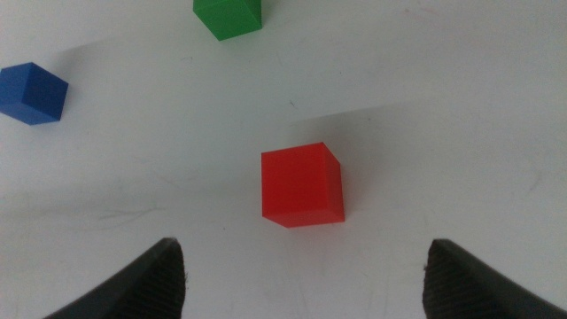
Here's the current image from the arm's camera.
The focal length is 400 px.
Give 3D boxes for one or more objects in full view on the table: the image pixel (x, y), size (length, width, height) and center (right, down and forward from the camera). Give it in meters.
red cube: [302, 185]; [0.048, 0.048, 0.062]; [0.019, 0.025, 0.299] m

